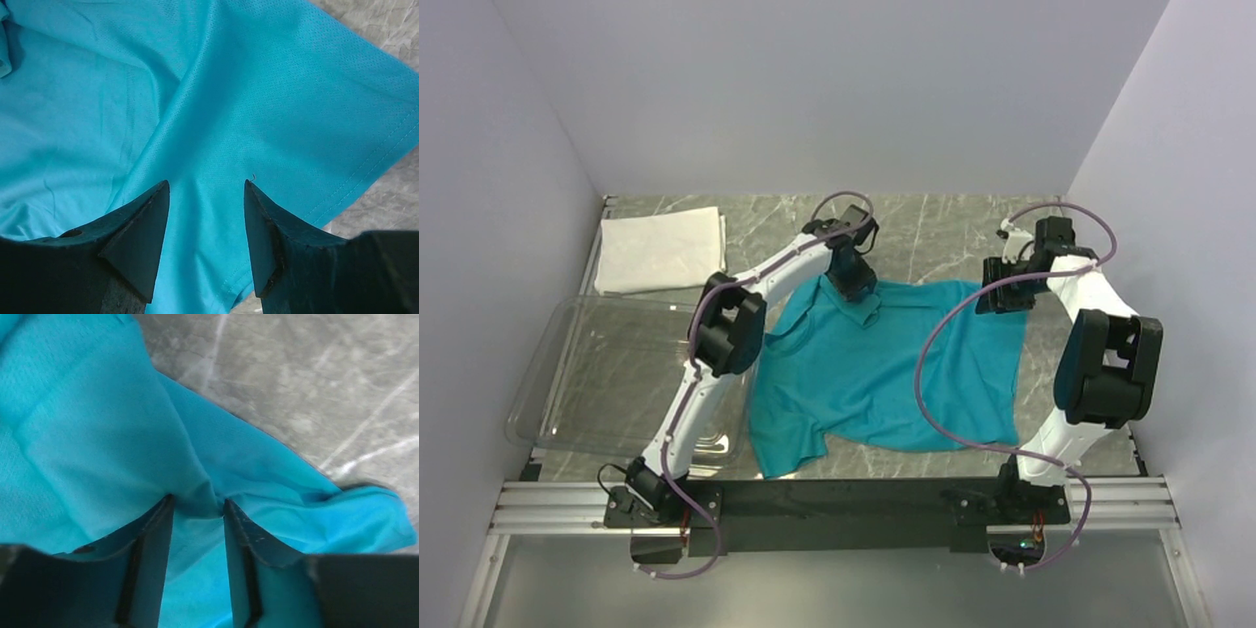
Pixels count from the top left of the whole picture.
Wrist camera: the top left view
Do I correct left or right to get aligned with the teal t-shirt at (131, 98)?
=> left
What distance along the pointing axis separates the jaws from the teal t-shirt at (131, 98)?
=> about 9.4 cm
